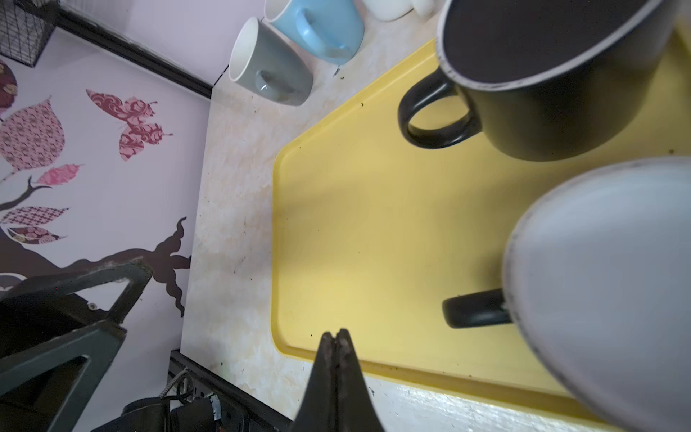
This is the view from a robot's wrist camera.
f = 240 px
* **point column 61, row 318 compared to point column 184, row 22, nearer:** point column 61, row 318
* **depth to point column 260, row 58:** 30.3 cm
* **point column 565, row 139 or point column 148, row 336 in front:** point column 565, row 139
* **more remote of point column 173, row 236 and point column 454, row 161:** point column 173, row 236
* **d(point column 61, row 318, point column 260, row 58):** 29.8 cm
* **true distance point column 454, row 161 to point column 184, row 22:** 74.5 cm
